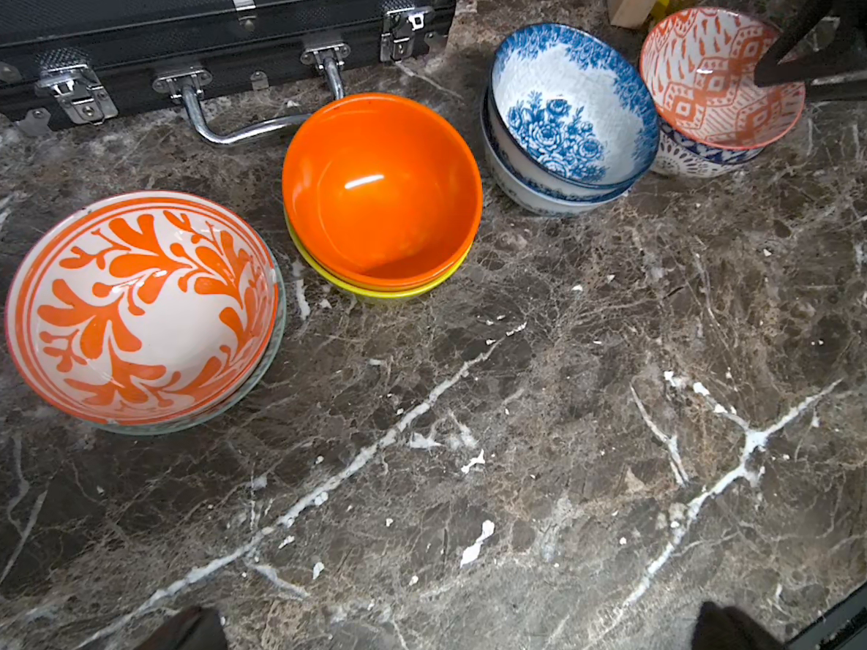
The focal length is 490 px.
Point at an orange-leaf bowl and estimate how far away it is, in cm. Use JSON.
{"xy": [142, 307], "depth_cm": 26.8}
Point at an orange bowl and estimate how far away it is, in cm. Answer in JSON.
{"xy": [381, 183], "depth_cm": 30.9}
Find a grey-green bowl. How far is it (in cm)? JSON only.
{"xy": [268, 360], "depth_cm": 24.3}
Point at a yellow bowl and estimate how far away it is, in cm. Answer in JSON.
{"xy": [375, 289], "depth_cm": 26.5}
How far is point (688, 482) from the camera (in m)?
0.33
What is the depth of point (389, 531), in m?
0.29
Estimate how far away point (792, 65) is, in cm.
34.2
